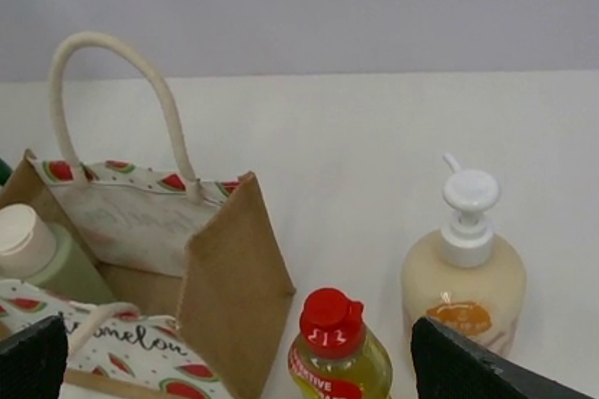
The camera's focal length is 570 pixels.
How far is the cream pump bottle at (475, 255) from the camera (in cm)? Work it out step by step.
True size: about 6.8 cm
Edge pixels: (415, 244), (525, 265)
Apparent size = sqrt((525 - 415)^2 + (265 - 244)^2) = 112 px
Distance = focal length * true size / apparent size = 570 * 6.8 / 112 = 34.6 cm
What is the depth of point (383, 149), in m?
0.611
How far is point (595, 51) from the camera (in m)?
0.602
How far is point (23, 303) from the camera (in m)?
0.413
